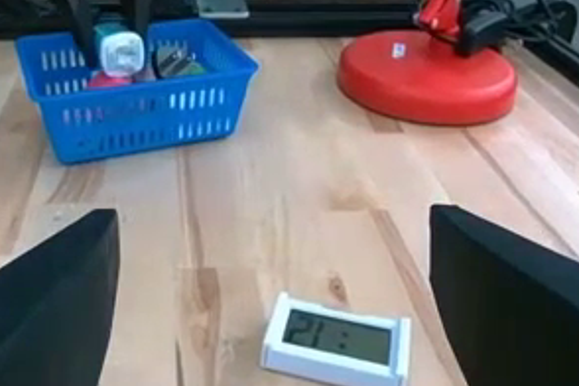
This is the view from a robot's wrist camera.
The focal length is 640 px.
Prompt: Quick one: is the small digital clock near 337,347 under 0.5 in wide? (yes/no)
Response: No

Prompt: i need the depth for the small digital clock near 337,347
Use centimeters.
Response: 28.0 cm

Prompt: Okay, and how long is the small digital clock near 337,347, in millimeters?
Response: 61 mm

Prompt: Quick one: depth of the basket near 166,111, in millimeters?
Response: 429 mm

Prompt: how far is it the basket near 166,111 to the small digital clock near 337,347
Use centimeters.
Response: 20.4 cm

